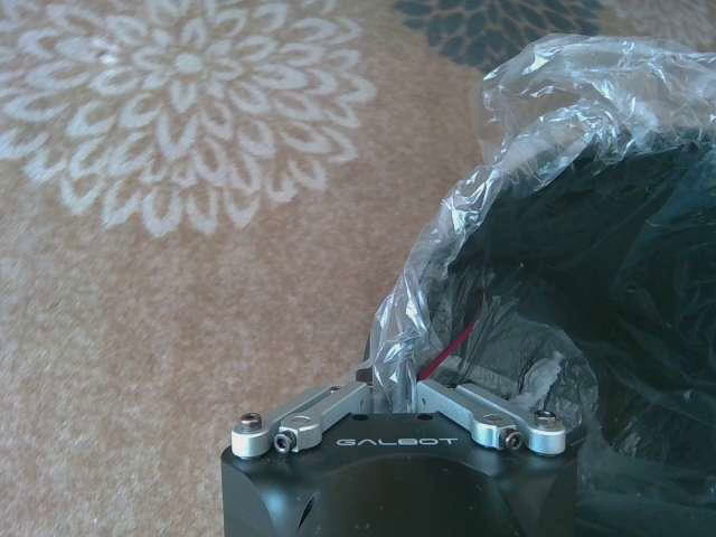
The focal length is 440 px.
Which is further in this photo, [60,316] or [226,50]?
[226,50]

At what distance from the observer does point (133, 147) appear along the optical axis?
47.8cm

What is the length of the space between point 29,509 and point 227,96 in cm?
45.3

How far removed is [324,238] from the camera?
0.494m

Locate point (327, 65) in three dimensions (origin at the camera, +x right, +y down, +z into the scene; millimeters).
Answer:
(-40, -266, 559)

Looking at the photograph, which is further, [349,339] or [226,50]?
[226,50]

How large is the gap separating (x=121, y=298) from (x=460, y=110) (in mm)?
464

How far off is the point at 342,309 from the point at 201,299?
0.146m

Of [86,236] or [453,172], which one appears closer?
[86,236]

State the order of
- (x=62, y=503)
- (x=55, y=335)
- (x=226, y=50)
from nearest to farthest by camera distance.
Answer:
(x=62, y=503) → (x=55, y=335) → (x=226, y=50)

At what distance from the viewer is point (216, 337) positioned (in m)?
0.441

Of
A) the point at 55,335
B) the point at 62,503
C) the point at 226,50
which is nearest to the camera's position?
the point at 62,503

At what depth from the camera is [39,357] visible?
40.4cm

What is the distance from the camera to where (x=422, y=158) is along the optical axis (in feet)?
1.795

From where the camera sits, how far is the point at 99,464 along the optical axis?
39.0 cm

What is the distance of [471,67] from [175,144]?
0.404 meters

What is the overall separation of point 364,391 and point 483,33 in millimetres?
631

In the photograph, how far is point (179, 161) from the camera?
1.587 ft

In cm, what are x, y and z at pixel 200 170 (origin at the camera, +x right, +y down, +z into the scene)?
(-17.5, -11.5, 48.6)

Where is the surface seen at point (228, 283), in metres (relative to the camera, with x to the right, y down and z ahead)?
(-0.135, 0.010, 0.458)

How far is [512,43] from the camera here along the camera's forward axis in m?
0.633

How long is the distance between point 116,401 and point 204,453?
3.73 inches

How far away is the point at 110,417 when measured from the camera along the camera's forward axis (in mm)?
402
